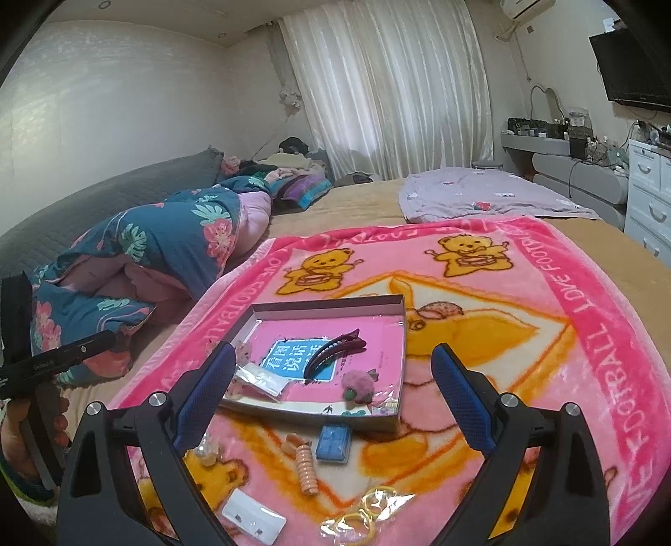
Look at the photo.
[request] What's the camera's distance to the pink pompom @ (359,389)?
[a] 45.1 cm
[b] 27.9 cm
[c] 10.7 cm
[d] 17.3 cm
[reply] b
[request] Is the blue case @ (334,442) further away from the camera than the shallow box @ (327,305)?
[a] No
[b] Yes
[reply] a
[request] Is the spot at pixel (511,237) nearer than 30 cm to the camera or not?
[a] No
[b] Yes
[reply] a
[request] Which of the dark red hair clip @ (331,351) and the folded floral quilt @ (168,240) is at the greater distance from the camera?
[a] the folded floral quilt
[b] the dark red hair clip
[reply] a
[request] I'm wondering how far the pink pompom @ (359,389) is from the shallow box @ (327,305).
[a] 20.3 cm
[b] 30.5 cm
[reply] a
